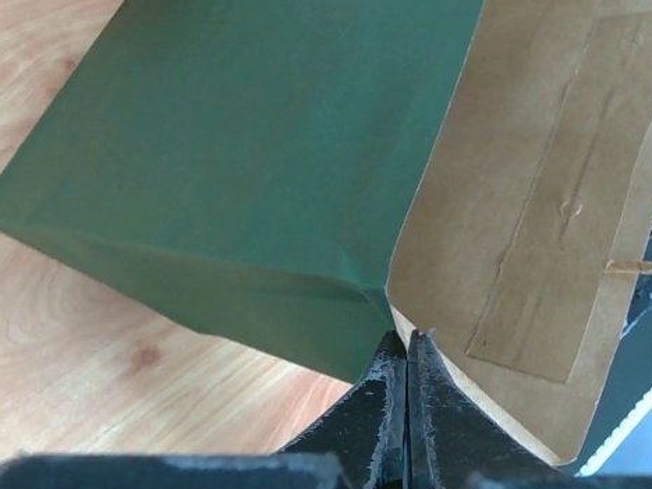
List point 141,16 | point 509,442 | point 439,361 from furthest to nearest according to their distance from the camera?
point 141,16 > point 439,361 > point 509,442

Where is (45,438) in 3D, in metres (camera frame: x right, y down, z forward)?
(-0.154, 0.108, 0.353)

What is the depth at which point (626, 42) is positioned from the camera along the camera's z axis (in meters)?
0.243

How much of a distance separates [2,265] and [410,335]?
0.977ft

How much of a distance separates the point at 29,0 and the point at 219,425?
0.272m

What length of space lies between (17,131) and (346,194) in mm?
283

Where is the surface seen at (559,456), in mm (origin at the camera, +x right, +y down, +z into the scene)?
(79, 72, 192)

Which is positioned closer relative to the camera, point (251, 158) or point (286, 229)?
point (286, 229)

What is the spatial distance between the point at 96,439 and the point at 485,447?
33.2cm

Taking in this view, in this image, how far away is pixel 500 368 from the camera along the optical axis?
0.723ft

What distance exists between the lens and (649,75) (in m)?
0.231

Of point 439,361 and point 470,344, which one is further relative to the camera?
point 470,344

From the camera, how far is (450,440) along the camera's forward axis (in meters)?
0.079

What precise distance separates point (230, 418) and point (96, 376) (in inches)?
3.16

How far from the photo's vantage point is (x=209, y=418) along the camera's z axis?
1.235 ft

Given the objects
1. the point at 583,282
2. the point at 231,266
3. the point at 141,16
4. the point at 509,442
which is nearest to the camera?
the point at 509,442

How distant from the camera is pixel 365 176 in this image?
15.4 centimetres

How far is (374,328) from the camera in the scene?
0.147 meters

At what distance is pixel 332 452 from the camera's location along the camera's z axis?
77 mm

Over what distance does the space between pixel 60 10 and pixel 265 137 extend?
25.5 cm

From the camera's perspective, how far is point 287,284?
6.28 inches

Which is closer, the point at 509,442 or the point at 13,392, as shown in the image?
the point at 509,442

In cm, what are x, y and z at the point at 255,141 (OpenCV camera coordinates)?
(-2.1, -3.2, 19.5)
